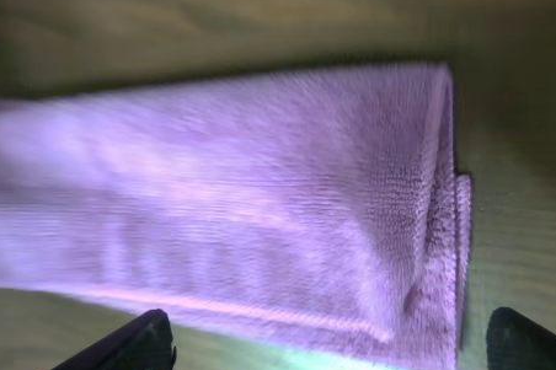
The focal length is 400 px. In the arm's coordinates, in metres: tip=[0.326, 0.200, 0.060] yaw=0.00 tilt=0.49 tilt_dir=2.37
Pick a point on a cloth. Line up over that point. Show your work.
Cloth: pixel (247, 203)
Where the gripper would land: (386, 268)
Offset right in the picture ≈ -0.062 m
Offset up in the picture ≈ 0.023 m
Picture right, in the arm's axes = (cos(yaw), sin(yaw)) = (cos(0.00), sin(0.00)) = (1.000, 0.000)
Picture up, in the arm's axes = (-sin(yaw), cos(yaw)) = (0.000, 1.000)
Move = offset right × picture right + offset up × picture up = -0.062 × (1.000, 0.000) + 0.023 × (0.000, 1.000) = (-0.062, 0.023) m
New position = tip + move = (0.326, 0.200) + (-0.062, 0.023) = (0.264, 0.223) m
Distance to move = √((-0.062)² + 0.023²) = 0.066 m
Lined up already (within 0.02 m)? 0.066 ≥ 0.02, so no
